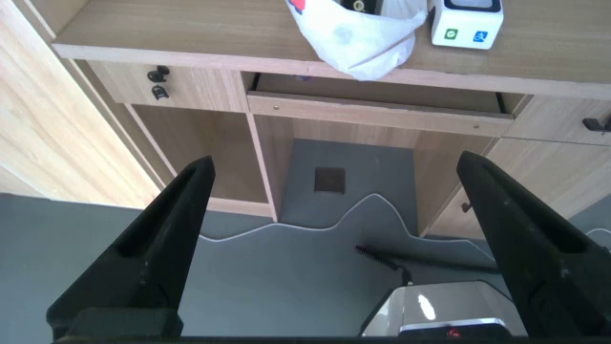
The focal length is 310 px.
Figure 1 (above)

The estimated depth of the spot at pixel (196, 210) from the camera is 112 millimetres.
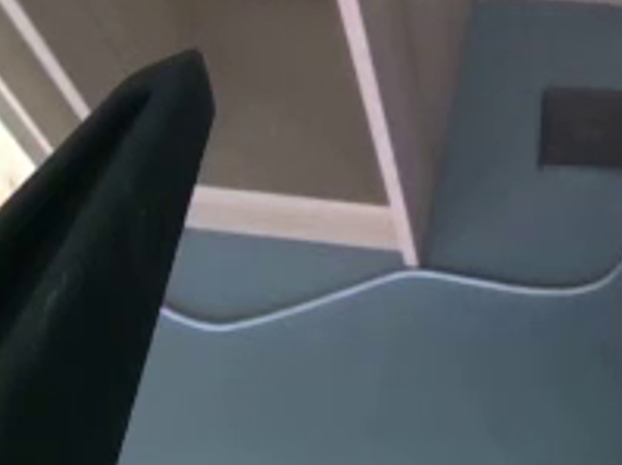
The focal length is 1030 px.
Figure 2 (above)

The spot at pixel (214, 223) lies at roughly 1227 millimetres from the camera.
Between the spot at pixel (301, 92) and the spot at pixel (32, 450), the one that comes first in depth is the spot at pixel (32, 450).
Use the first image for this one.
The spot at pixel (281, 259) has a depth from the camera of 1094 millimetres.
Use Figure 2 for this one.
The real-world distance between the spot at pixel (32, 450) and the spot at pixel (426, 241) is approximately 1105 millimetres.
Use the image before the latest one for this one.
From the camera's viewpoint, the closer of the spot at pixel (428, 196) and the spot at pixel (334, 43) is the spot at pixel (334, 43).
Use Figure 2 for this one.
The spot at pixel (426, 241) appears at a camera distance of 1188 millimetres.
